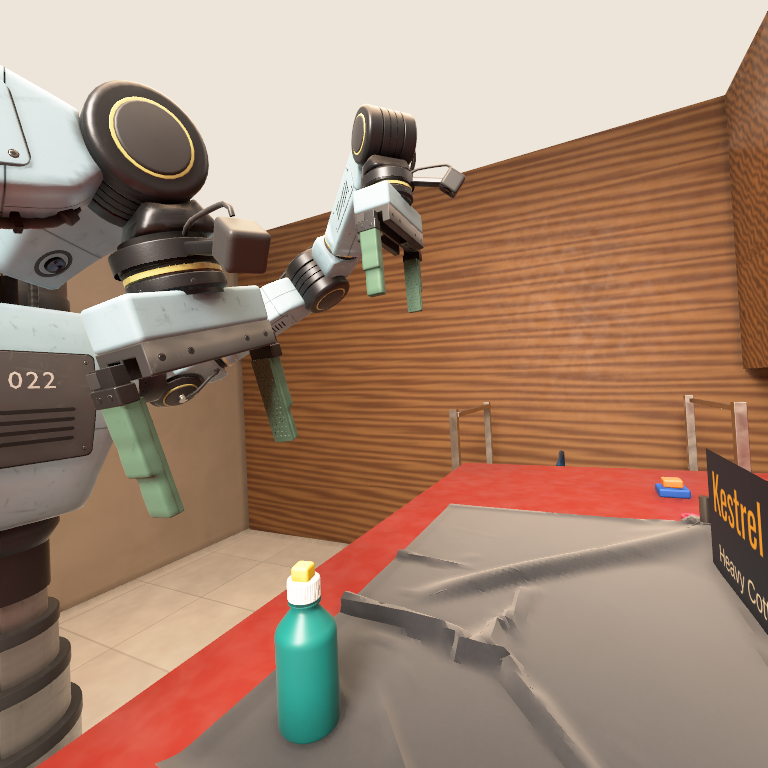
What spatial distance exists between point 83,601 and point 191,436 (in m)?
1.04

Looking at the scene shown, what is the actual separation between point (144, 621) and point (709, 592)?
2.25 meters

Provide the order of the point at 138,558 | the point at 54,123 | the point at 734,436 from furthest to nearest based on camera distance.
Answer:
the point at 138,558 > the point at 734,436 > the point at 54,123

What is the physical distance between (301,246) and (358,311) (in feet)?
2.28

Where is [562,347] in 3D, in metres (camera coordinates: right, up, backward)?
(0.951, 0.194, -2.115)

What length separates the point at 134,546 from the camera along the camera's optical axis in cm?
234.9

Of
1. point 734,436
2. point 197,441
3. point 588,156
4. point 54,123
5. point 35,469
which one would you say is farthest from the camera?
point 197,441

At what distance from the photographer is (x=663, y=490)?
0.90 m

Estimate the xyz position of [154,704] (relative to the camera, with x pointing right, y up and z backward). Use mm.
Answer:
(-210, -294, -364)

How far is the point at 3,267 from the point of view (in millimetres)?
473

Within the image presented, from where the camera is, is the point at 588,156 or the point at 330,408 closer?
the point at 588,156

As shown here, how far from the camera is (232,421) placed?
10.023ft

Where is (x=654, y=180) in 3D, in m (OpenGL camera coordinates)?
(1.313, 0.988, -1.928)

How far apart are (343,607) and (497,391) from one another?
1.92 m

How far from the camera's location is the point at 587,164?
2055 millimetres

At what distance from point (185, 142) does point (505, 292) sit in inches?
85.99

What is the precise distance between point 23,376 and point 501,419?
2.11m

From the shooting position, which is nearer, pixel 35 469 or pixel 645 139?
pixel 35 469

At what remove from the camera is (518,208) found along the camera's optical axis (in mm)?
2208

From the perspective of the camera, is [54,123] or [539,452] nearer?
[54,123]

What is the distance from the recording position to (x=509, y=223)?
2.23 m

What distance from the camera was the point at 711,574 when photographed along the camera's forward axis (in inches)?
21.35

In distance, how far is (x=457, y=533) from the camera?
0.74 meters
